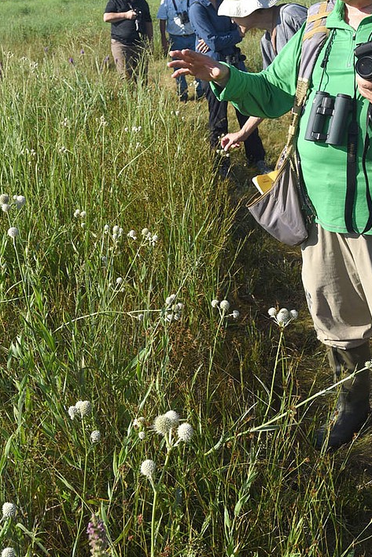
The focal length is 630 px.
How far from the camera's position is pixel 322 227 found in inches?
97.3

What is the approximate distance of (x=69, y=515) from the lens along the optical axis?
1.93 metres

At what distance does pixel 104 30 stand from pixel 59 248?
15429 mm

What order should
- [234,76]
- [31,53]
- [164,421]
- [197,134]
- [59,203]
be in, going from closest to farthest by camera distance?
[164,421]
[234,76]
[59,203]
[197,134]
[31,53]

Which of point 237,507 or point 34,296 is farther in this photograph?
point 34,296

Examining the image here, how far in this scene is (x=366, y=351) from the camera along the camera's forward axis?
2774 mm

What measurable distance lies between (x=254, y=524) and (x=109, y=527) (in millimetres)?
431

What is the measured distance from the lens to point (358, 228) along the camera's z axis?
2.32 meters

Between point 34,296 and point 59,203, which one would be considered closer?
point 34,296

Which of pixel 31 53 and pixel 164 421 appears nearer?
pixel 164 421

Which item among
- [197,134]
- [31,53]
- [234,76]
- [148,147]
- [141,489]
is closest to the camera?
[141,489]

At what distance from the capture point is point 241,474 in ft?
6.48

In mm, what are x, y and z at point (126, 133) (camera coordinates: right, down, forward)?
(-421, -1018, 4359)

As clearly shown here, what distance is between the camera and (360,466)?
267 centimetres

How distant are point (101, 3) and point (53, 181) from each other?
105ft

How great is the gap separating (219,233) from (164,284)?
2.55 ft

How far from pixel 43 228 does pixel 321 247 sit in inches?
56.0

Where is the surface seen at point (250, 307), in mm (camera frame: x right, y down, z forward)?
(370, 162, 3643)

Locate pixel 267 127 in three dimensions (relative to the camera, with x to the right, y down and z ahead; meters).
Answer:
(0.99, -1.85, 7.54)

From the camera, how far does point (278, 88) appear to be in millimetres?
2617

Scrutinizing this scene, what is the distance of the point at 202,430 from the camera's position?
6.90 feet

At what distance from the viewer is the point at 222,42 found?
19.1 ft

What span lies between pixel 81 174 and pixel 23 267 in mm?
1225
